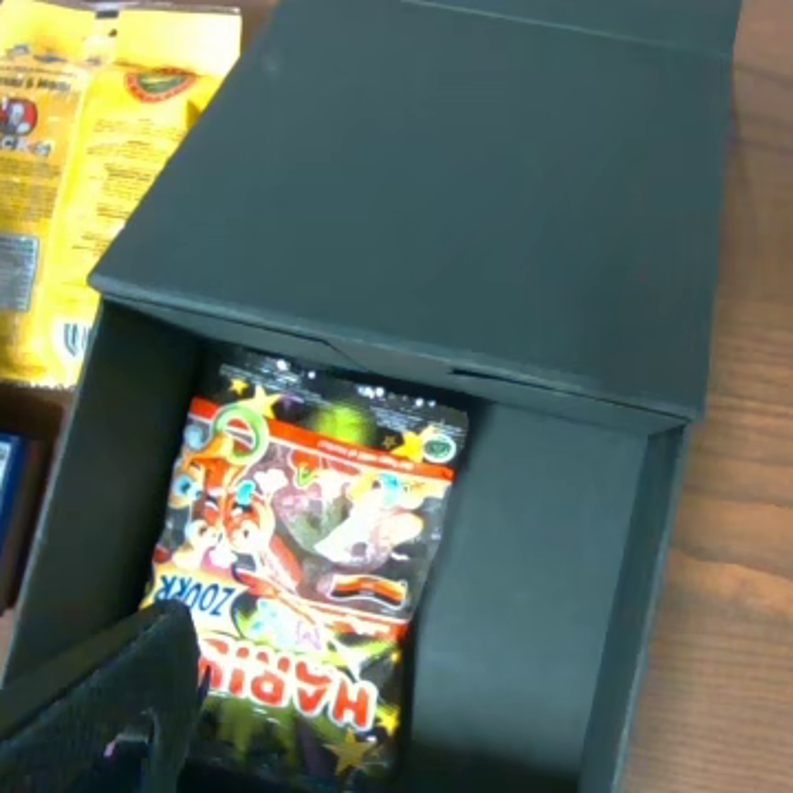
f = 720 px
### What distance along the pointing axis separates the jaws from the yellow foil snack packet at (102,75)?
0.249m.

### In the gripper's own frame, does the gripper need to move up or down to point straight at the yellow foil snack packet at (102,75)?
Up.

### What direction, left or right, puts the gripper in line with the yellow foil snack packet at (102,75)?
left

